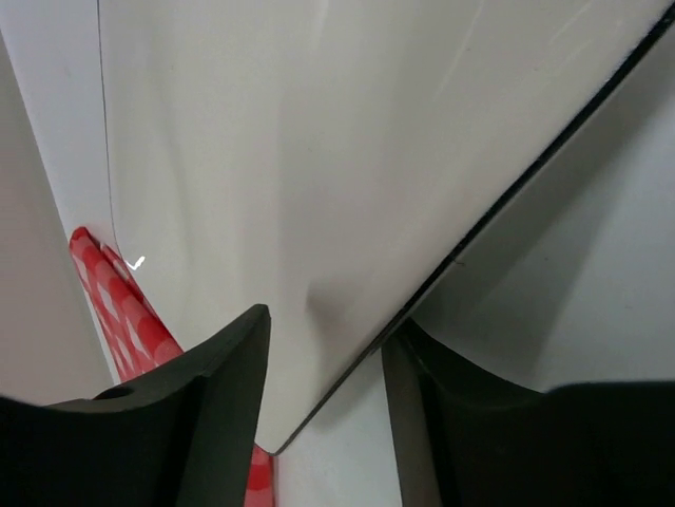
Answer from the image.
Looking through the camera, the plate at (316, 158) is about 15.0cm away.
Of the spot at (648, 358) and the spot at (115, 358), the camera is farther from the spot at (115, 358).
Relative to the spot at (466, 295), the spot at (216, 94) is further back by 5.0cm.
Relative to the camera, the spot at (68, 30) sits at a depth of 26.3cm.
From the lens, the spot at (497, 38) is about 9.5cm away.
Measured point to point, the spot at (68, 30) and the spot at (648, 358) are 34.2cm apart.
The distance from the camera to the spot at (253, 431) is 12.0cm.
